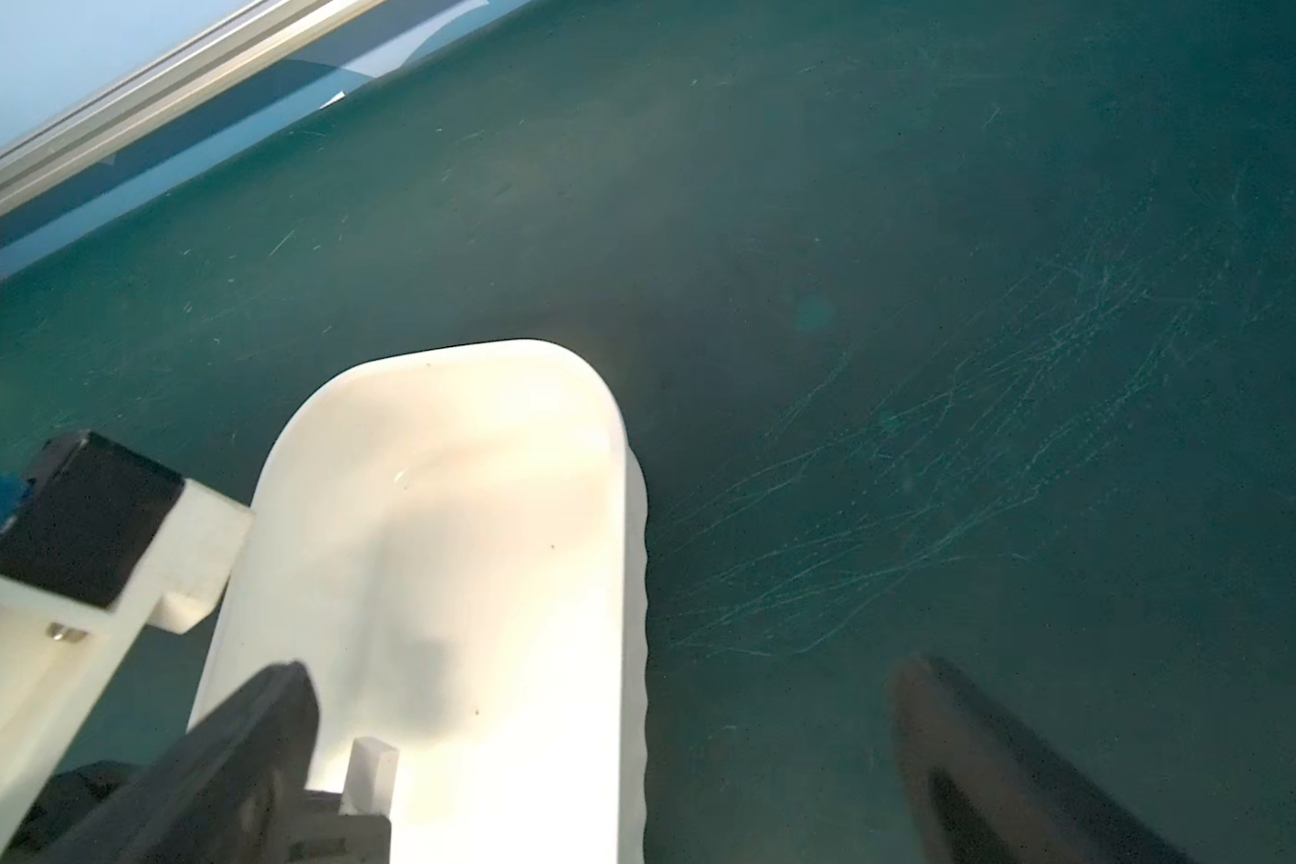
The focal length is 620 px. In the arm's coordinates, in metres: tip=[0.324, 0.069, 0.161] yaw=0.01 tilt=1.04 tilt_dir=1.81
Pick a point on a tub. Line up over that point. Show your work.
Tub: pixel (469, 501)
Where the gripper would land: (747, 738)
Offset right in the picture ~ -0.119 m
Offset up in the picture ~ 0.093 m
Picture right, in the arm's axes = (cos(yaw), sin(yaw)) = (cos(0.01), sin(0.01)) = (1.000, 0.010)
Picture up, in the arm's axes = (-sin(yaw), cos(yaw)) = (-0.010, 1.000)
Move = offset right * picture right + offset up * picture up = -0.119 * (1.000, 0.010) + 0.093 * (-0.010, 1.000) = (-0.120, 0.092) m
Target = tip + move = (0.324, 0.069) + (-0.120, 0.092) = (0.204, 0.161) m
Length of the move = sqrt((-0.120)**2 + 0.092**2) = 0.151 m
Lined up already (within 0.02 m)? 0.151 >= 0.02, so no
